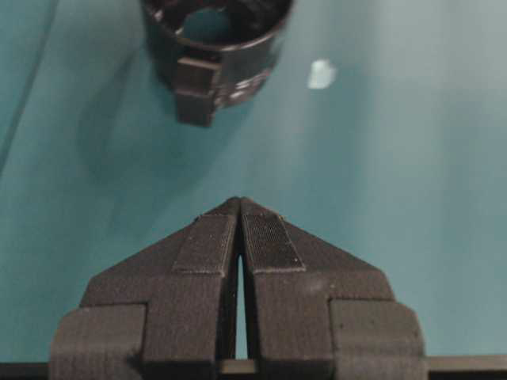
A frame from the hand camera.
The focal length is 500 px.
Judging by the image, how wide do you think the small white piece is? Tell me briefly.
1.6 cm, roughly.
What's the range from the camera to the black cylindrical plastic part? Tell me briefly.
Somewhere near 21.2 cm.
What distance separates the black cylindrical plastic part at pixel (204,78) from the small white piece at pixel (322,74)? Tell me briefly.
I'd say 9.7 cm.
